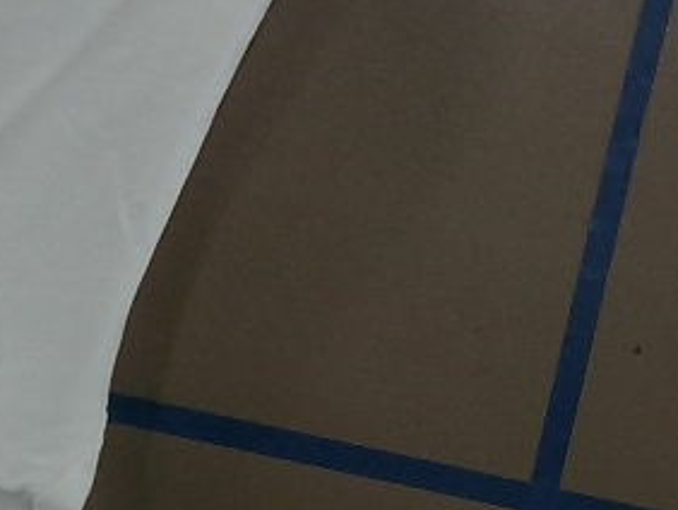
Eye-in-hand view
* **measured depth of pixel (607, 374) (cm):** 37
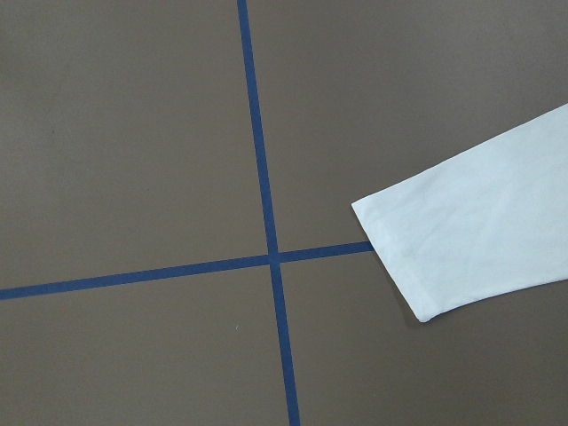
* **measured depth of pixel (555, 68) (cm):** 43
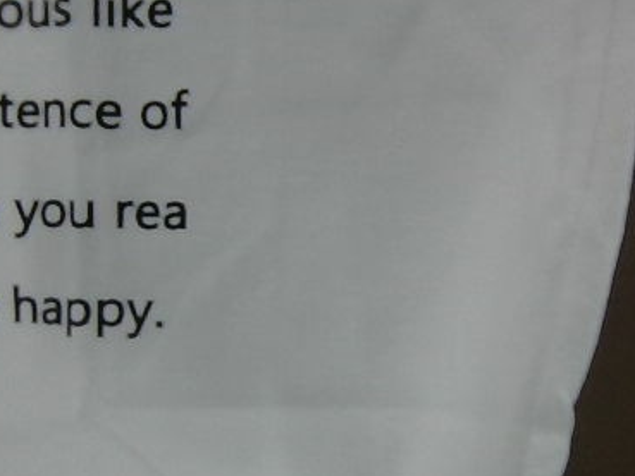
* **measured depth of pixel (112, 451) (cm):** 19
